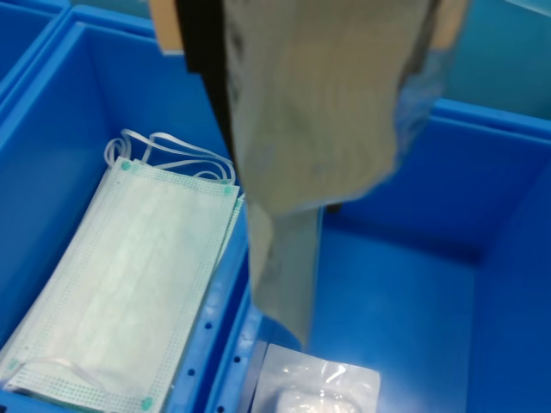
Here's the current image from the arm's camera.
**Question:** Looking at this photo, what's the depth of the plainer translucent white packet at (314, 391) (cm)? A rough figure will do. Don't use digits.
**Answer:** Thirty-three centimetres.

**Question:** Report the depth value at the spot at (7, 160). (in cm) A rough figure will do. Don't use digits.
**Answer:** Thirty centimetres.

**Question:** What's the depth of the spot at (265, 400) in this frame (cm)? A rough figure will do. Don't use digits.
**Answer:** Thirty-three centimetres.

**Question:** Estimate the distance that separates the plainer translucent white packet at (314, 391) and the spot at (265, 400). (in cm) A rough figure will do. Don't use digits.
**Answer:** Three centimetres.

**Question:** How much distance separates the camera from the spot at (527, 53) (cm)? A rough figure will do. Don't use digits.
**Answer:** Forty-five centimetres.

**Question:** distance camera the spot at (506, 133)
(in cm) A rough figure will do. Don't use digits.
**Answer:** Thirty-one centimetres.

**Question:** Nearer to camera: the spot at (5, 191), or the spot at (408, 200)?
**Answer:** The spot at (5, 191).

